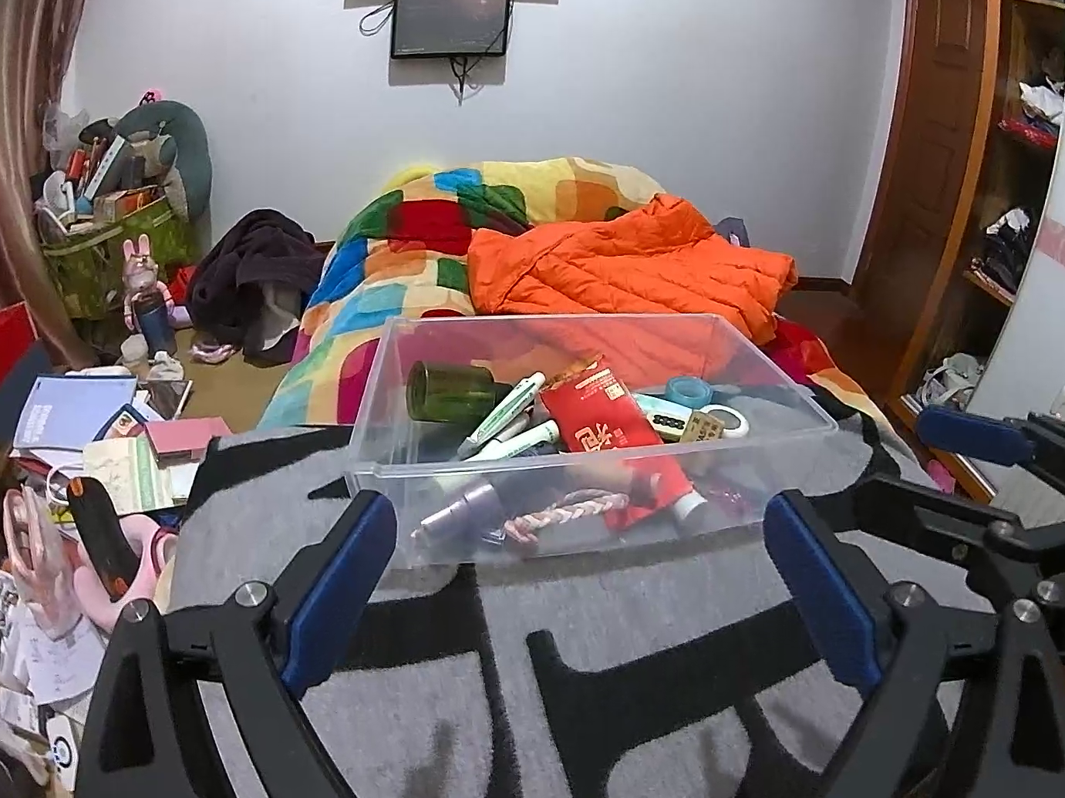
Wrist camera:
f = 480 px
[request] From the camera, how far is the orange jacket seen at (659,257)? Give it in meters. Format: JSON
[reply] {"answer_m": 0.74}
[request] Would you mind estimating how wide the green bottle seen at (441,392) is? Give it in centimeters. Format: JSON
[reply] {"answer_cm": 4}
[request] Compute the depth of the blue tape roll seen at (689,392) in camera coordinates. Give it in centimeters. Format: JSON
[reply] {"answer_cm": 38}
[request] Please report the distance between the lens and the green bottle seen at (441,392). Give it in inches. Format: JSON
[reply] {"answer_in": 12}
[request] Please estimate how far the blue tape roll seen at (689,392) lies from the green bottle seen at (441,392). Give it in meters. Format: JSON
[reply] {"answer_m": 0.20}
